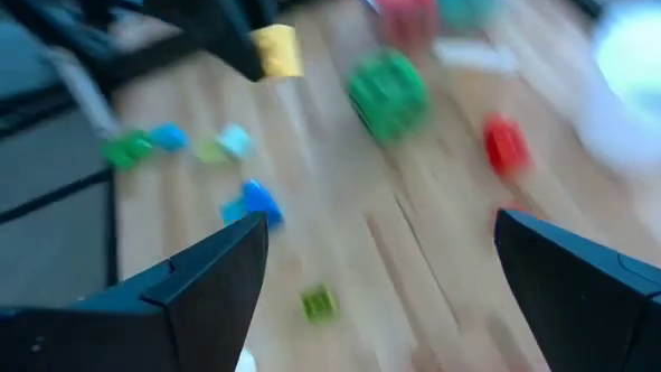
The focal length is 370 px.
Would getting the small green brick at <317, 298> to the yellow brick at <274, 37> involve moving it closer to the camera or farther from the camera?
closer
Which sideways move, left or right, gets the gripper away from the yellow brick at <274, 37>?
right
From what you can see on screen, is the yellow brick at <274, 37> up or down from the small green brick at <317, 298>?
up
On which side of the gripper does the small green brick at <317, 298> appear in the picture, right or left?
left
